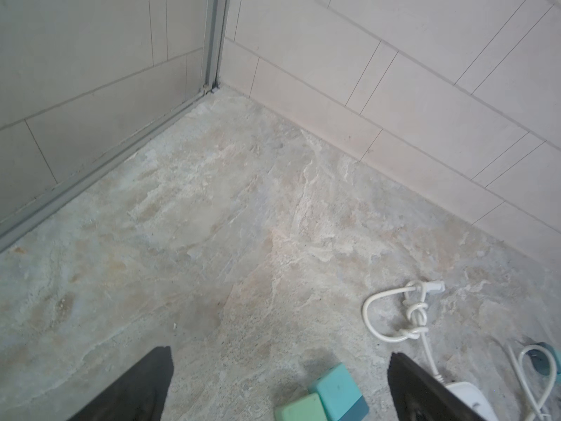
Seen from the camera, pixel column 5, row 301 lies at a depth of 8 in.
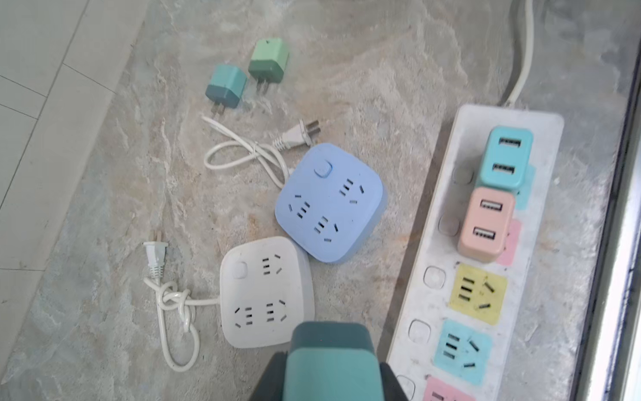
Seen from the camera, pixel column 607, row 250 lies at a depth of 9 in.
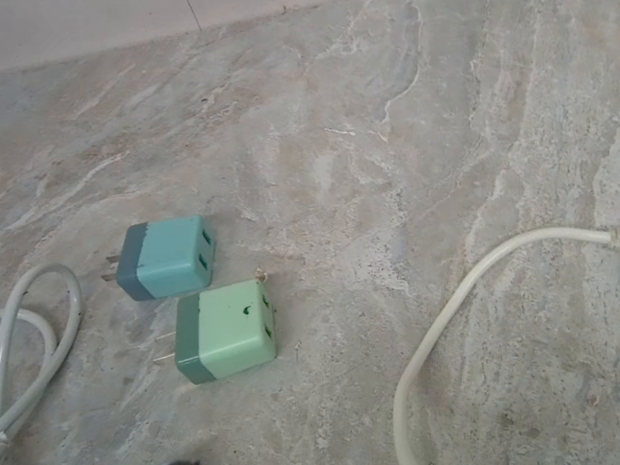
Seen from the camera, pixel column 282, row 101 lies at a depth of 16 in.
